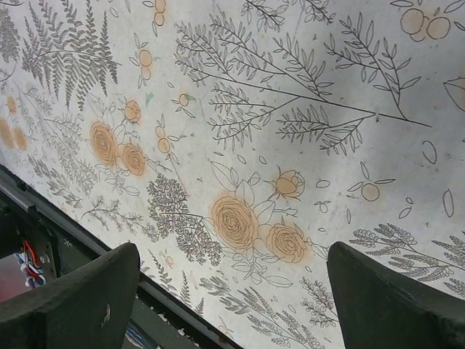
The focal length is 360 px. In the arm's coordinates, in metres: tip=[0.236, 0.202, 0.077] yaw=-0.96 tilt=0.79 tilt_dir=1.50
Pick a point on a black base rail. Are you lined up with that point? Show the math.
Black base rail: at (153, 308)
Spot straight below the gripper: (315, 195)
Error right in the picture: about -0.165 m
Error up in the picture: about -0.162 m
Picture right, in the arm's axes = (cos(yaw), sin(yaw)) = (cos(-0.96), sin(-0.96)) = (0.574, -0.819)
Picture up, in the arm's axes = (-sin(yaw), cos(yaw)) = (0.819, 0.574)
Move = error right * picture right + error up * picture up = -0.165 * (0.574, -0.819) + (-0.162) * (0.819, 0.574) = (-0.227, 0.042) m
Target = tip + move = (0.236, 0.202) + (-0.227, 0.042) = (0.009, 0.244) m
Distance to move = sqrt((-0.227)^2 + 0.042^2) = 0.231 m
Lined up (within 0.02 m)? 0.231 >= 0.02, so no
